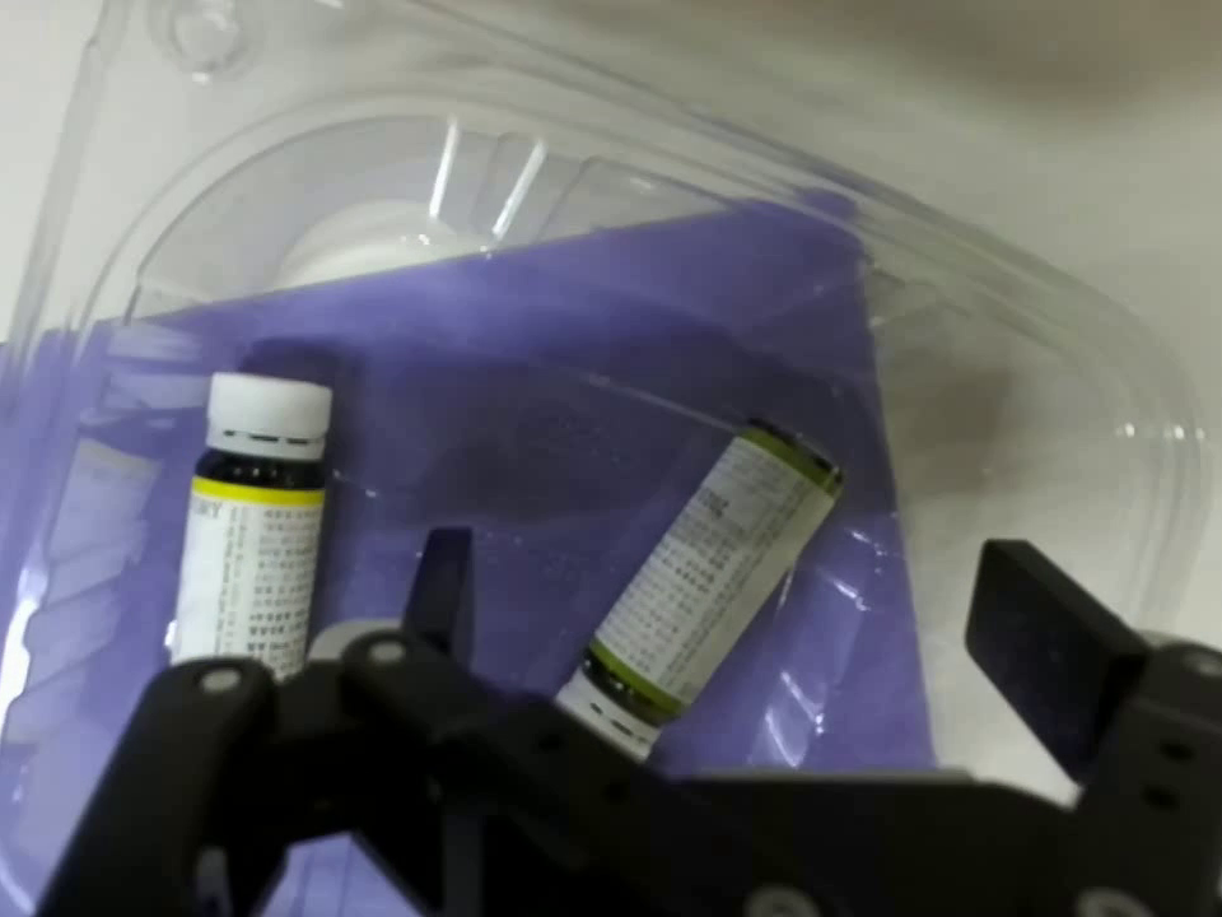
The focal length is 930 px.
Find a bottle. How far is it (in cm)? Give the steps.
Location: (257, 475)
Opposite edges: (187, 516), (318, 533)
Span in the image = √((318 - 187)² + (533 - 516)²) = 132 px
Real span ≈ 2.3 cm
Distance from the camera = focal length · real span / span in the image = 930 · 2.3 / 132 = 16.2 cm
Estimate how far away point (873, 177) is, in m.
0.205
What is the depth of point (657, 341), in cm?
20.1
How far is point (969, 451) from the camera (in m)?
0.217
